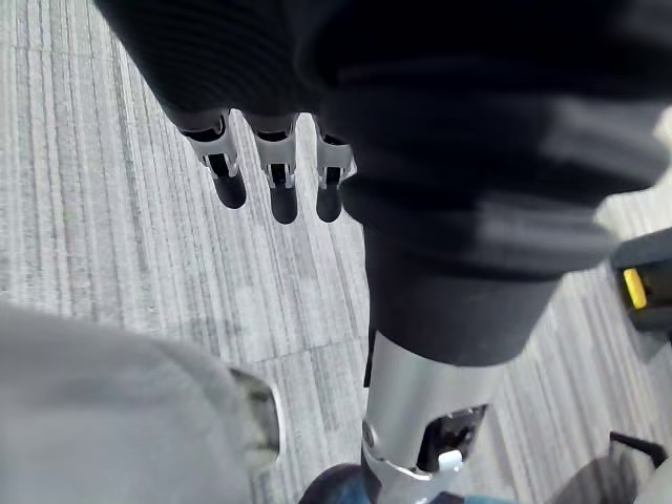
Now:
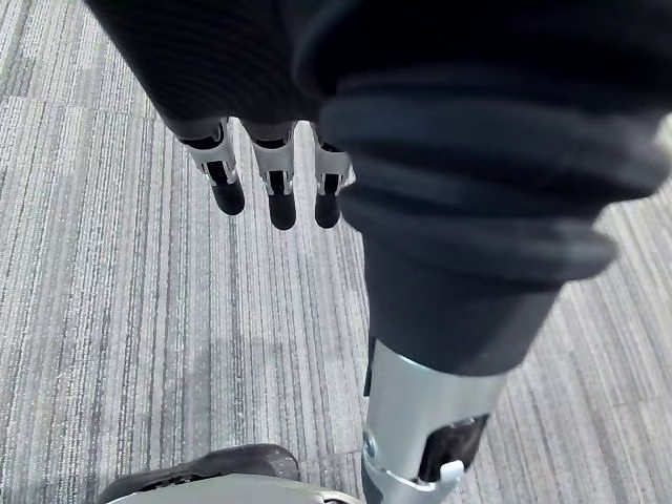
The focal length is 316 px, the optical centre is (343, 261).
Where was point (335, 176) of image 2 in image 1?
on the gripper
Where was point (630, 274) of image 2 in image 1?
hidden
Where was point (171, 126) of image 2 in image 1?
on the gripper
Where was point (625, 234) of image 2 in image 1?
hidden
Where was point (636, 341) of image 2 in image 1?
hidden
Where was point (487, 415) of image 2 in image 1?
on the gripper
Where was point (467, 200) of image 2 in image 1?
on the gripper
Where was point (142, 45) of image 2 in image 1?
on the gripper
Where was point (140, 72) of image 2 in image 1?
on the gripper
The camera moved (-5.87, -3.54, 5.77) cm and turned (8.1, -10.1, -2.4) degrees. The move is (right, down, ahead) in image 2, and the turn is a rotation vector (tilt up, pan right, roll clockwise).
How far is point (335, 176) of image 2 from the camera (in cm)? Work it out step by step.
Match in image 1: it moves with the camera, so can't triangulate
Depth by eye ~ 13.5 cm
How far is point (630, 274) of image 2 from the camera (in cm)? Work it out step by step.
Match in image 1: hidden, so can't triangulate
Depth by eye ~ 55.6 cm
